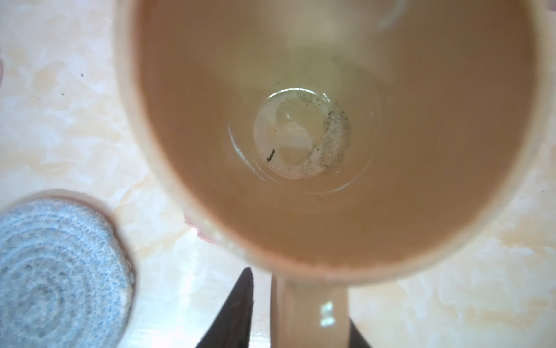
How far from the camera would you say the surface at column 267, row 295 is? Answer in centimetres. 12.7 centimeters.
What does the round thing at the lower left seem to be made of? Woven or coiled fabric cord
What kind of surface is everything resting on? It is a pale, glossy surface with a cream and beige marble-like pattern.
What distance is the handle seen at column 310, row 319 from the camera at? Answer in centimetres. 4.8 centimeters.
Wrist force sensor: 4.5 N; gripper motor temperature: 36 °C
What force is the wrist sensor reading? The wrist force sensor reads 4.5 N.
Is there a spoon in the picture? No, there isn't.
